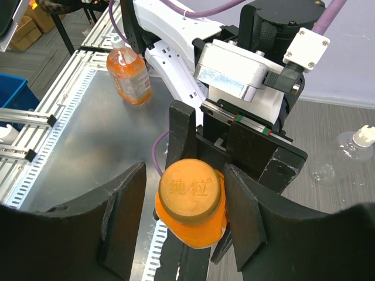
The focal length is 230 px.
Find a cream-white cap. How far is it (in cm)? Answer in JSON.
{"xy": [364, 135], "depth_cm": 40.5}
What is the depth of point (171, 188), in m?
0.136
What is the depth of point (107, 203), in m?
0.081
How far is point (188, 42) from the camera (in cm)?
30.0
